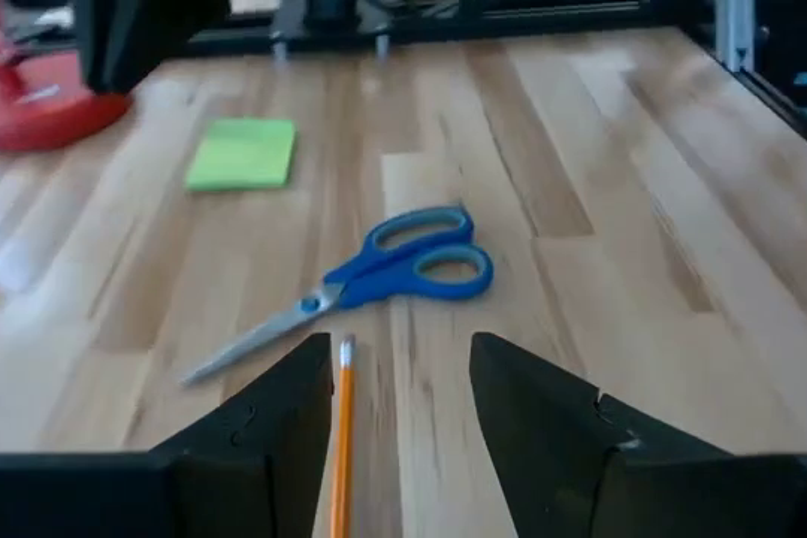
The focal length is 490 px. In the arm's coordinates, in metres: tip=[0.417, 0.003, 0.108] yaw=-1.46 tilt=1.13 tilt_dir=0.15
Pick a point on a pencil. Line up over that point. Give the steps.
Pencil: pixel (344, 426)
Where the gripper would land: (415, 533)
Offset right in the picture ≈ -0.030 m
Offset up in the picture ≈ 0.046 m
Picture right, in the arm's axes = (cos(yaw), sin(yaw)) = (cos(-1.46), sin(-1.46)) = (0.111, -0.994)
Picture up, in the arm's axes = (-sin(yaw), cos(yaw)) = (0.994, 0.111)
Move = offset right × picture right + offset up × picture up = -0.030 × (0.111, -0.994) + 0.046 × (0.994, 0.111) = (0.042, 0.035) m
Target = tip + move = (0.417, 0.003) + (0.042, 0.035) = (0.459, 0.038) m
Distance to move = √(0.042² + 0.035²) = 0.055 m
Already lined up (within 0.02 m)? 0.055 ≥ 0.02, so no
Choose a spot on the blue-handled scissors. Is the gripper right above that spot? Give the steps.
Blue-handled scissors: pixel (384, 271)
Where the gripper would land: (415, 533)
Offset right in the picture ≈ -0.008 m
Offset up in the picture ≈ 0.137 m
Picture right, in the arm's axes = (cos(yaw), sin(yaw)) = (cos(-1.46), sin(-1.46)) = (0.111, -0.994)
Picture up, in the arm's axes = (-sin(yaw), cos(yaw)) = (0.994, 0.111)
Move = offset right × picture right + offset up × picture up = -0.008 × (0.111, -0.994) + 0.137 × (0.994, 0.111) = (0.135, 0.023) m
Target = tip + move = (0.417, 0.003) + (0.135, 0.023) = (0.552, 0.026) m
Distance to move = √(0.135² + 0.023²) = 0.137 m
Lined up (within 0.02 m)? 0.137 ≥ 0.02, so no
